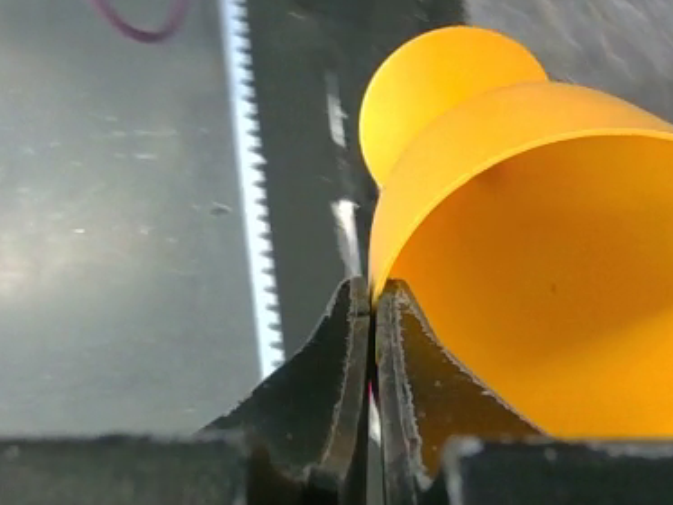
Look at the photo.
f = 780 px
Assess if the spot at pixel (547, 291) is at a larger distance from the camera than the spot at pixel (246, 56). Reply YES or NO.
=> NO
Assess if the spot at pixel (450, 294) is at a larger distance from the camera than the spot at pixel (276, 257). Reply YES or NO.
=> NO
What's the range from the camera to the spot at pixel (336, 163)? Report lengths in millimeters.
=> 462 mm
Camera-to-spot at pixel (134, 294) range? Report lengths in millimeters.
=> 500 mm
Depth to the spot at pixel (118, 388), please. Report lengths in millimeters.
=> 497 mm
